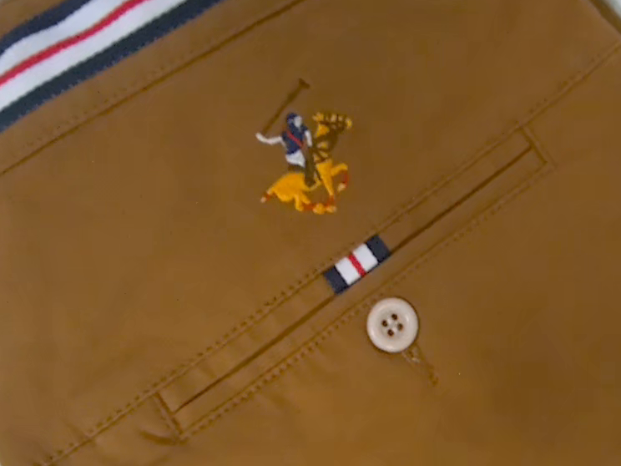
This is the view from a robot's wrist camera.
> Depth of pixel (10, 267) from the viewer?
~20.9 cm
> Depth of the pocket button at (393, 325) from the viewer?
~18.3 cm
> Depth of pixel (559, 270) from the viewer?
~18.1 cm
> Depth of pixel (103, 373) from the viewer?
~19.3 cm
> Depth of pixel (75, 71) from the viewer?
~21.6 cm
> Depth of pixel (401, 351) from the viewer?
~18.1 cm
